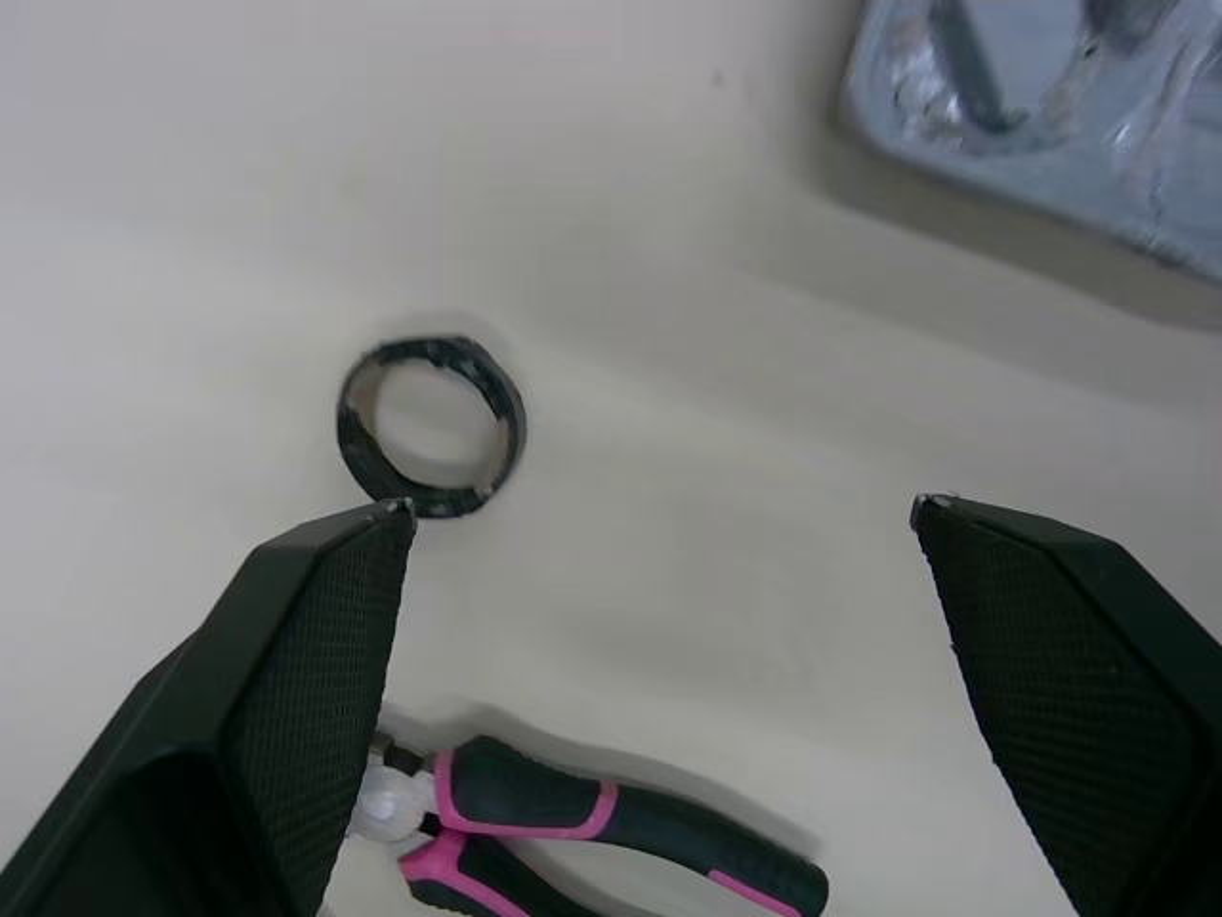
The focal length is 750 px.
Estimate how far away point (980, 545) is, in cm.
8.7
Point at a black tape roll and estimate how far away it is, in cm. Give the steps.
Location: (455, 354)
Opposite edges: (337, 426), (526, 426)
Size in the image = 526 - 337 = 189 px
Physical size: about 4.5 cm
Depth = focal length * physical size / size in the image = 750 * 4.5 / 189 = 17.9 cm
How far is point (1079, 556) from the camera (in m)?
0.073
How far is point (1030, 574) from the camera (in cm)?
7.7
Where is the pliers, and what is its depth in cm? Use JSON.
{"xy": [482, 791], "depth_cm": 18.2}
